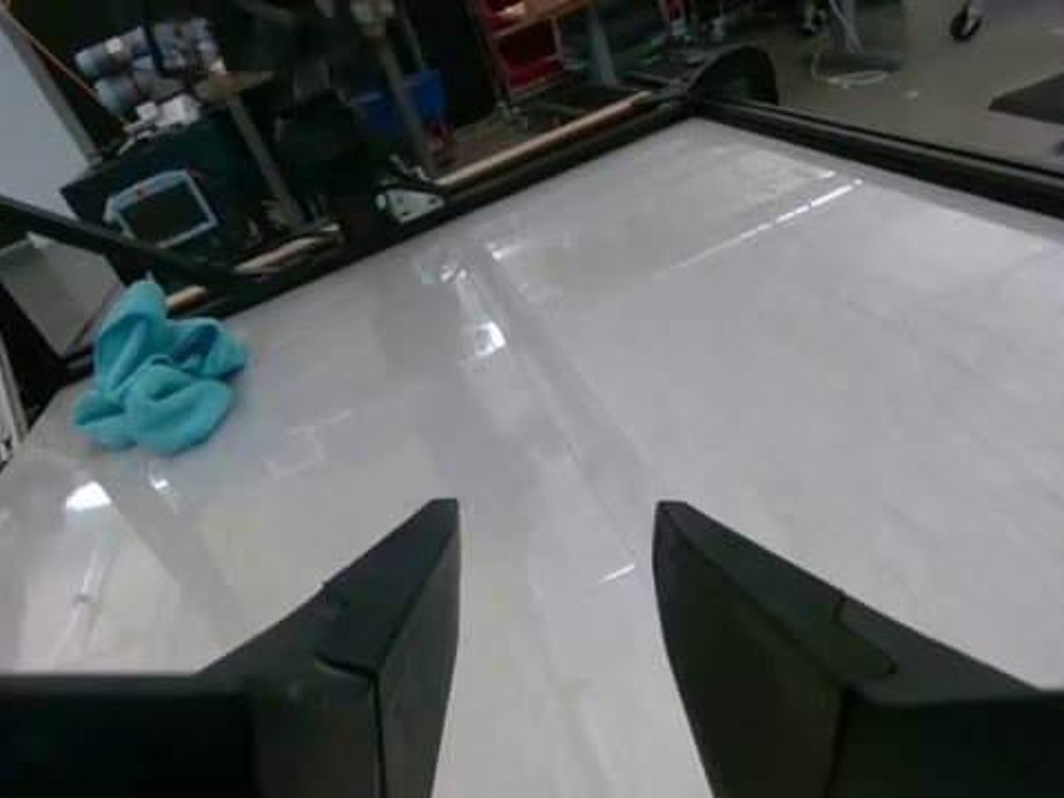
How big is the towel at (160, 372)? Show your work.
Real span ≈ 11.4 cm
Edge pixels: (114, 446), (195, 320)
Span in pixels = sqrt((195 - 114)^2 + (446 - 320)^2) = 150 px
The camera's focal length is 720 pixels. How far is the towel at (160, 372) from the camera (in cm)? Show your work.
Distance from the camera = focal length * real span / span in pixels = 720 * 11.4 / 150 = 54.7 cm
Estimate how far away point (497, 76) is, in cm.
350.1
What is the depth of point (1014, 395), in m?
0.30
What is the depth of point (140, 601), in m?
0.39
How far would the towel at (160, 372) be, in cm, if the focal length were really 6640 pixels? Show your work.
Distance from the camera = focal length * real span / span in pixels = 6640 * 11.4 / 150 = 504.6 cm
